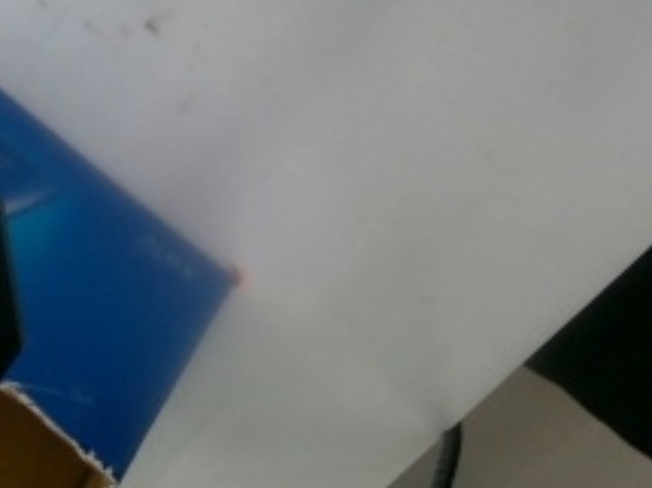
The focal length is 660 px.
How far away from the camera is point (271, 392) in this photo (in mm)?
378

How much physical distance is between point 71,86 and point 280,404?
0.684ft

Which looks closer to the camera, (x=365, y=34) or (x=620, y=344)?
(x=365, y=34)

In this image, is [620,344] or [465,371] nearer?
[465,371]

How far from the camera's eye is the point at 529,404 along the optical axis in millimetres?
1086

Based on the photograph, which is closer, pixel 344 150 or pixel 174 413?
pixel 344 150

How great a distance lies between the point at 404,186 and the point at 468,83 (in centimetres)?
5.8

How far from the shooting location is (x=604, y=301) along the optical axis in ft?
1.574

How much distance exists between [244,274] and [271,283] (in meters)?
0.015

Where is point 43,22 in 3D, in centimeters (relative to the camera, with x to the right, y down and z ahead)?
(-14.3, -11.2, 31.6)

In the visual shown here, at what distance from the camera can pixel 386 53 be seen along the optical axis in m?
0.311

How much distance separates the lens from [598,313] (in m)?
0.482

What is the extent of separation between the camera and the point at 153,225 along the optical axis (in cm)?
33.3

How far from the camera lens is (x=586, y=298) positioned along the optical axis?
0.345 m

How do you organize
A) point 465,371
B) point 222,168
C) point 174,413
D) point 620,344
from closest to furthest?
1. point 222,168
2. point 465,371
3. point 174,413
4. point 620,344

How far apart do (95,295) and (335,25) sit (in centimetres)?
16.5

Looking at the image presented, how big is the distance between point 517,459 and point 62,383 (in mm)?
1039

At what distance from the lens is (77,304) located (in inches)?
9.64

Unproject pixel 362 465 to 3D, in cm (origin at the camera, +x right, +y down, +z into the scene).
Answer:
(2.0, 12.6, 38.9)

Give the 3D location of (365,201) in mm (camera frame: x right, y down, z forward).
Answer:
(19, -22, 336)

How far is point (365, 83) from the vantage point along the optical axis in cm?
31.6

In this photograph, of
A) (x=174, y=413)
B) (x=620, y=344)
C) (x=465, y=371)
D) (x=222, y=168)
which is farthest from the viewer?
(x=620, y=344)

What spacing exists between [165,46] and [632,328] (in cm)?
37.0
